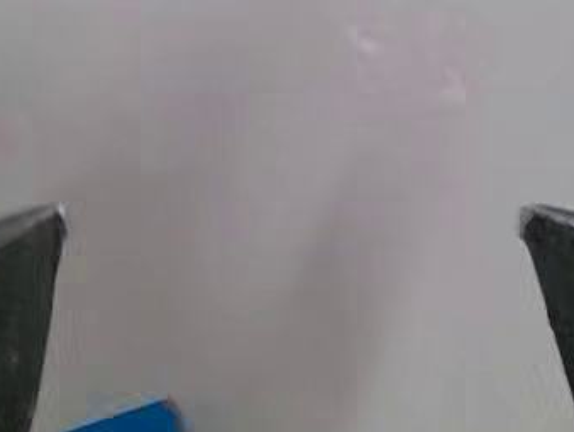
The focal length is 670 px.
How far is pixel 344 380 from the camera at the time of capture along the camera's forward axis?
0.563ft

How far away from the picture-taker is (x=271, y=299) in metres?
0.18

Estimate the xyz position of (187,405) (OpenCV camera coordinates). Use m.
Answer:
(-0.025, 0.047, 0.167)

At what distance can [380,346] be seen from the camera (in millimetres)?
175

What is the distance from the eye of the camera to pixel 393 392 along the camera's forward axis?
0.17 metres

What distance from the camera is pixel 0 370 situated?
73 mm

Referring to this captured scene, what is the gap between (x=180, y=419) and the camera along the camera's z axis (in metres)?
0.17

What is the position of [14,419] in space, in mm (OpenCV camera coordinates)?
(-32, 24, 77)

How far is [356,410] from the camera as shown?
168 millimetres

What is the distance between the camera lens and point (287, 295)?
18.2 centimetres

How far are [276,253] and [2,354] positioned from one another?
11.9cm

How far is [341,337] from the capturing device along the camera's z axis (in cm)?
17.7

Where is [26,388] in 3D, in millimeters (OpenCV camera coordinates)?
(-32, 21, 82)
